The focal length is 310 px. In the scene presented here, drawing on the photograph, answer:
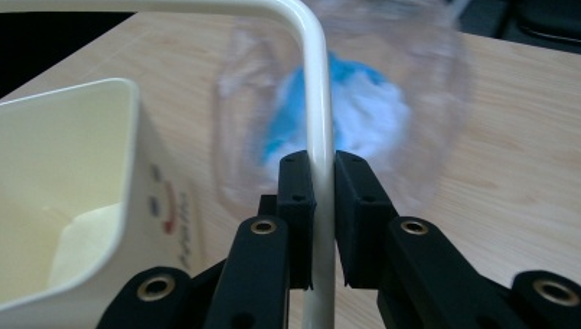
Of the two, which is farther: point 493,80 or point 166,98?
point 166,98

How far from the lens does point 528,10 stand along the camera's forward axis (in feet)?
2.52

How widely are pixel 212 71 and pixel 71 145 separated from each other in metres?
0.24

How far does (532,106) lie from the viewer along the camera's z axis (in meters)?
0.36

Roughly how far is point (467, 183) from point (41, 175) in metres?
0.39

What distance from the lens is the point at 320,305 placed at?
3.35 inches

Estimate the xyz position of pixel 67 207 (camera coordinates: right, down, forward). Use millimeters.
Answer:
(-222, 42, 309)

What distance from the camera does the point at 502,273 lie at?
25.3cm

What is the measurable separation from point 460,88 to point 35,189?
0.47 m

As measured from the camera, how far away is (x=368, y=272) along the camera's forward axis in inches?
3.11

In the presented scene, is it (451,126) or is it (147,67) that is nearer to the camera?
(451,126)

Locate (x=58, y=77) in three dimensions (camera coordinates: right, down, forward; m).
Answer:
(-0.374, -0.141, 0.500)

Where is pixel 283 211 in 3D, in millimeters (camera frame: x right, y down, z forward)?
(-2, 11, 76)

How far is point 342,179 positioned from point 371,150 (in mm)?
180

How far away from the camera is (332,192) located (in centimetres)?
9.6

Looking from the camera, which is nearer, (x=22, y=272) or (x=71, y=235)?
(x=22, y=272)

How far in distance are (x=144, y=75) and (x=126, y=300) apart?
489mm

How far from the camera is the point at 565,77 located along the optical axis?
1.235 ft

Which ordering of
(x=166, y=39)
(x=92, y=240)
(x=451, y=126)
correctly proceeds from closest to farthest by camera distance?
(x=92, y=240) → (x=451, y=126) → (x=166, y=39)

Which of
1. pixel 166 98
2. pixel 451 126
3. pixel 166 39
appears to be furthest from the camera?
pixel 166 39

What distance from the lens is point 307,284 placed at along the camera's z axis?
0.08 meters

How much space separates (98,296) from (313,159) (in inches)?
5.21

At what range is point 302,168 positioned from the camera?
0.303ft
